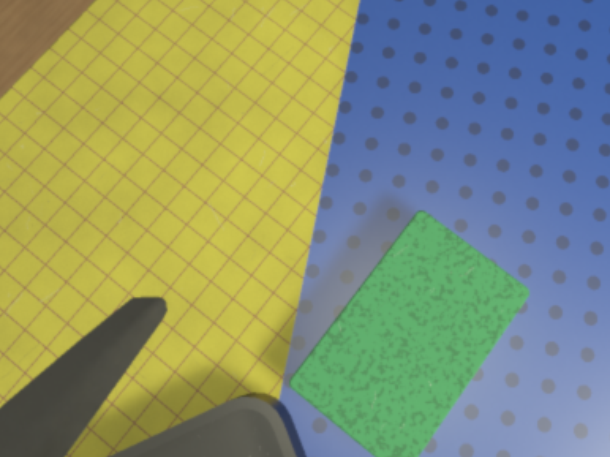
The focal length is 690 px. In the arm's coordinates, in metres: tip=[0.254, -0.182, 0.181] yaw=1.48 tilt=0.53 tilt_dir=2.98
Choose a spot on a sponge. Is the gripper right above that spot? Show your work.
Sponge: pixel (410, 342)
Spot straight below the gripper: (400, 328)
Gap right in the picture: about 0.005 m
Gap up in the picture: about -0.007 m
Picture right, in the arm's axes = (cos(yaw), sin(yaw)) = (cos(1.48), sin(1.48)) = (0.091, 0.996)
Picture up, in the arm's axes = (-sin(yaw), cos(yaw)) = (-0.996, 0.091)
Move = gap right * picture right + gap up * picture up = 0.005 * (0.091, 0.996) + (-0.007) * (-0.996, 0.091) = (0.007, 0.004) m
Target = tip + move = (0.254, -0.182) + (0.007, 0.004) = (0.261, -0.178) m
Distance to move = sqrt(0.007^2 + 0.004^2) = 0.008 m
Lined up (within 0.02 m)? 0.008 < 0.02, so yes
